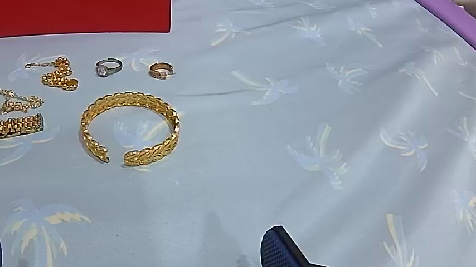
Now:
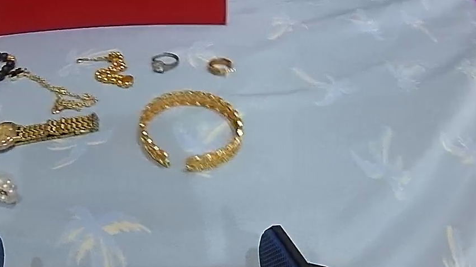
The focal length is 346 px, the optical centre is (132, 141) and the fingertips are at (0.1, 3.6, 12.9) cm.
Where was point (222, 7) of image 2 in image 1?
[166, 15]
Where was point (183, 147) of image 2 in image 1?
[122, 144]
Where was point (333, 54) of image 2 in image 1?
[275, 58]
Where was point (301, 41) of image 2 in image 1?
[244, 46]
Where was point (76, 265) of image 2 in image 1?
[20, 253]
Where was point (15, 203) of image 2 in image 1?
out of view
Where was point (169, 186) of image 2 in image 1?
[109, 179]
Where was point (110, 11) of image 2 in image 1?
[59, 19]
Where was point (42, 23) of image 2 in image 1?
out of view
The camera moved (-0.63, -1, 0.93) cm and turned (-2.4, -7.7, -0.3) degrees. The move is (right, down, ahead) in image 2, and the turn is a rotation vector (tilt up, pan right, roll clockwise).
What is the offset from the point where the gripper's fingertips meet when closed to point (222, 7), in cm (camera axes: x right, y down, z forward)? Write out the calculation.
Match in image 1: (166, 15)
Lens distortion: too large to triangulate
Depth ≈ 27.1 cm
Right of the camera ≈ 7.6 cm
Down from the camera ≈ -11.4 cm
From the fingertips = (right, down, depth) - fingertips = (7.6, -11.4, 27.1) - (0.1, 3.6, 12.9) = (7.5, -15.0, 14.2) cm
Would closing now pinch that exact spot? no
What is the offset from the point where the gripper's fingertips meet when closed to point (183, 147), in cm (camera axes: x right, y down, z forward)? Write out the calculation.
Match in image 1: (122, 144)
Lens distortion: small
Without the rotation = (122, 144) rotated by (2.4, 7.7, 0.3) degrees = (169, 130)
Parallax in y = 130 - 147 = -17 px
Pixels from centre = 130 - 141 = -11 px
Depth = (focal length × move down - pixels from centre × move ahead) / parallax = (346 × (-1) - (-11) × 0.93) / (-17) = (-346 - (-10.23)) / (-17) = -335.77 / (-17) = 19.8 cm
Right of the camera = (x - centre x) × depth / focal length = (183 - 132) × 19.8 / 346 = 2.9 cm
Down from the camera = (y - centre y) × depth / focal length = (147 - 141) × 19.8 / 346 = 0.3 cm
From the fingertips = (right, down, depth) - fingertips = (2.9, 0.3, 19.8) - (0.1, 3.6, 12.9) = (2.8, -3.3, 6.9) cm
Would closing now pinch that exact spot? no
